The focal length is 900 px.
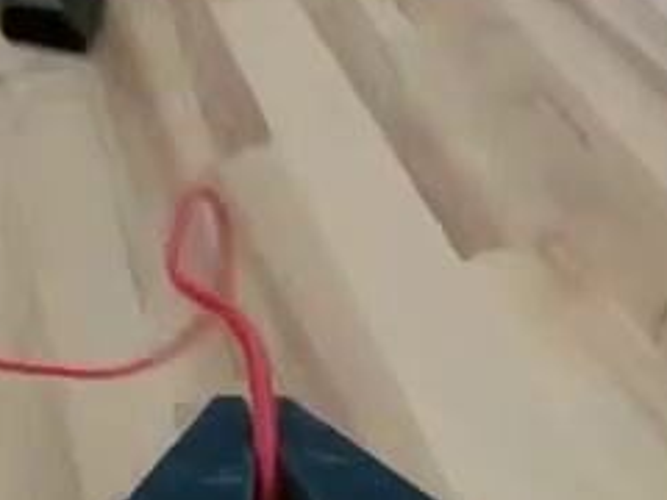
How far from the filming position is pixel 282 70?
487 mm

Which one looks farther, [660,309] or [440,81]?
[440,81]

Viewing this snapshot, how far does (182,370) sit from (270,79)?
0.179 metres

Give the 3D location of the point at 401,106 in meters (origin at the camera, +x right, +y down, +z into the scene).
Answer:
(0.031, -0.070, 0.457)

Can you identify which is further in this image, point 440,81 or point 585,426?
point 440,81

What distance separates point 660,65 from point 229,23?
0.224 meters

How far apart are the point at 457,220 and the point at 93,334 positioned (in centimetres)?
16.9

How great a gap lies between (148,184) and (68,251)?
0.053 meters

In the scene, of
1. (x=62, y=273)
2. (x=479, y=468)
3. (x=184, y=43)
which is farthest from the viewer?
(x=184, y=43)

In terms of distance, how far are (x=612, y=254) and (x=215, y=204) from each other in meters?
0.177

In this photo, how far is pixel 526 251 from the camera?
393 mm

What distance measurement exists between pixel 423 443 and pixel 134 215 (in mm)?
184

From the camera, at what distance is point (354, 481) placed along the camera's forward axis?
81mm

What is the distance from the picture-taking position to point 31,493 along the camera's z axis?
0.352 m

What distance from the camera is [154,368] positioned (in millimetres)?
382

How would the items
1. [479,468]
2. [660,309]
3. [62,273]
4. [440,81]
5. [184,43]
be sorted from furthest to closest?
[184,43]
[440,81]
[62,273]
[660,309]
[479,468]

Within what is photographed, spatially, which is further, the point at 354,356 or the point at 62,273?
the point at 62,273

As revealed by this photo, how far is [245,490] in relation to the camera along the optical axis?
0.078 metres

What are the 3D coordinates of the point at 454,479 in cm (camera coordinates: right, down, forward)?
(4.2, 8.4, 33.5)

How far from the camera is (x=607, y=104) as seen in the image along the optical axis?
17.24 inches

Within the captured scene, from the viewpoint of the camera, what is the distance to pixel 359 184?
0.430 m

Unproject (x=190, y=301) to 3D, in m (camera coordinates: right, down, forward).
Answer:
(-0.065, 0.023, 0.401)

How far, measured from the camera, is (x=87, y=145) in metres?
0.475
